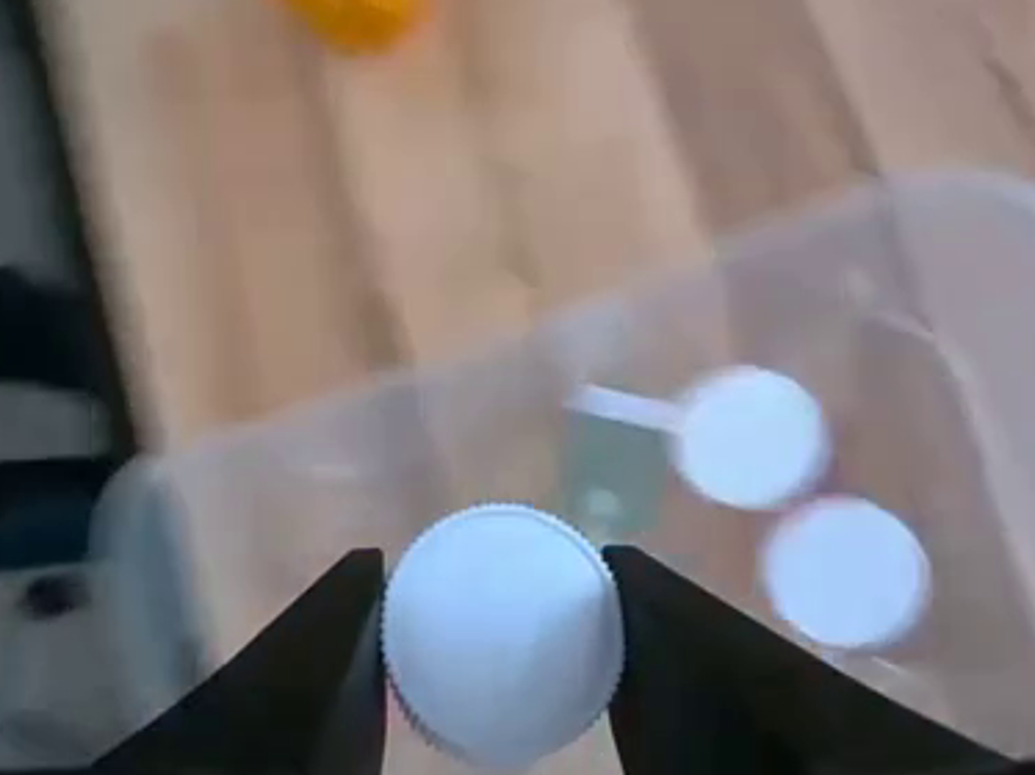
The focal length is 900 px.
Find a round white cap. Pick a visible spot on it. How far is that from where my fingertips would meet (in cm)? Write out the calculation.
Where the fingertips would meet: pixel (507, 586), depth ~ 10.9 cm
Round white cap: pixel (502, 615), depth ~ 9.0 cm
Forward = object depth - fingertip depth = 9.0 - 10.9 = -1.9 cm
Right of the fingertips ~ -0.2 cm
Down from the fingertips ~ 0.0 cm
Total distance = sqrt(forward**2 + right**2 + down**2) = sqrt((-1.9)**2 + (-0.2)**2 + 0.0**2) = 1.9 cm
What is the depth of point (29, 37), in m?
0.323
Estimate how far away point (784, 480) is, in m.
0.165
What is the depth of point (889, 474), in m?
0.215
